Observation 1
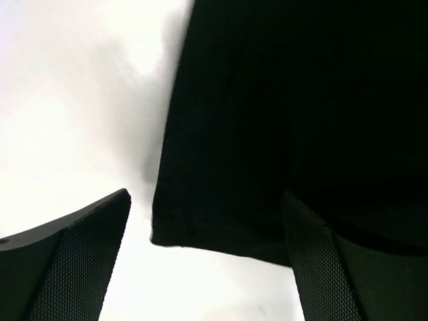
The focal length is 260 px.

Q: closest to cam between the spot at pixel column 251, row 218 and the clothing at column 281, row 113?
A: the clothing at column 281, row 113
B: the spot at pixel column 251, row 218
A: A: the clothing at column 281, row 113
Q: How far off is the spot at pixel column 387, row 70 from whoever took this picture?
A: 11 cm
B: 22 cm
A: A: 11 cm
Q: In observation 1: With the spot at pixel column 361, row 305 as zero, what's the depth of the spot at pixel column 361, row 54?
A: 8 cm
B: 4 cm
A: B: 4 cm
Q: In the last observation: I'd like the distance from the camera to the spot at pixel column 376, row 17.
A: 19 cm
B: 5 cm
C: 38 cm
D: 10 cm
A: D: 10 cm
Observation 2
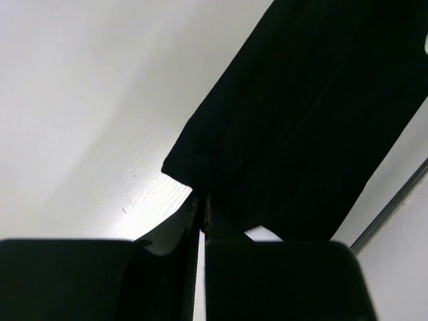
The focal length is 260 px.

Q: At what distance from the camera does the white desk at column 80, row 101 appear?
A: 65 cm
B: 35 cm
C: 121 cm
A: B: 35 cm
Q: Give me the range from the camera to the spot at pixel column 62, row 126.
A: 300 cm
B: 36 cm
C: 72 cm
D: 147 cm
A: B: 36 cm
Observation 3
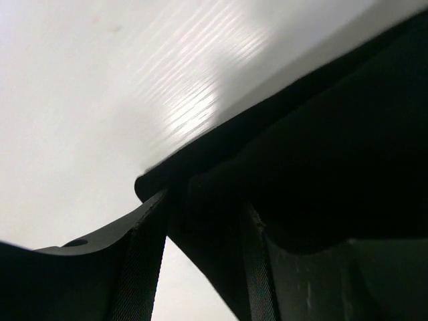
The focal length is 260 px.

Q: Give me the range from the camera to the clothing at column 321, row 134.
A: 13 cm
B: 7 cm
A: A: 13 cm
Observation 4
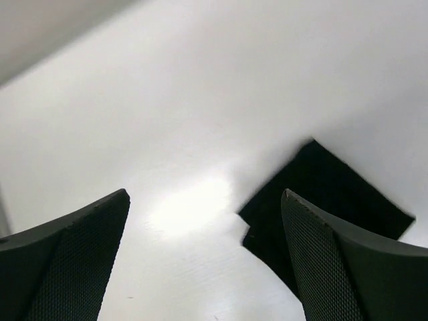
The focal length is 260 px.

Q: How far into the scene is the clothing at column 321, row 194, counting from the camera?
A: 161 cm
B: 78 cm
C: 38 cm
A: C: 38 cm
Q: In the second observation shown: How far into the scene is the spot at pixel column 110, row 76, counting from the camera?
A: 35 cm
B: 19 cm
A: A: 35 cm
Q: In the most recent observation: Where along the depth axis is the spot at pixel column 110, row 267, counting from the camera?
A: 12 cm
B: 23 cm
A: A: 12 cm
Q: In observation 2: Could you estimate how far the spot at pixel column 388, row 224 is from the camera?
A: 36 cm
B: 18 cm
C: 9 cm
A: A: 36 cm
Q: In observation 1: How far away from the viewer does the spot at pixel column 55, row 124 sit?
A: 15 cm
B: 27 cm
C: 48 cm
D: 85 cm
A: A: 15 cm
